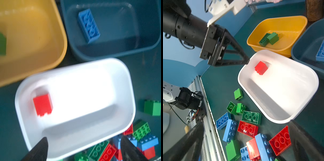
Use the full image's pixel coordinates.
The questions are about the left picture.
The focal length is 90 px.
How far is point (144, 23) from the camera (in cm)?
25.9
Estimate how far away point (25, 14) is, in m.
0.21
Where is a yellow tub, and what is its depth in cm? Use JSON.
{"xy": [40, 41], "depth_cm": 21.8}
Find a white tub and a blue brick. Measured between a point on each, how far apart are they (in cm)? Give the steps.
White tub: pixel (121, 78), depth: about 21.9 cm
Blue brick: pixel (88, 25), depth: about 22.8 cm
Difference in the image plane: about 14.8 cm
Depth difference = 22.8 - 21.9 = 0.9 cm
Total distance = sqrt(difference in the image plane^2 + depth difference^2) = sqrt(14.8^2 + 0.9^2) = 14.8 cm
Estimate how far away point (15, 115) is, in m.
0.21
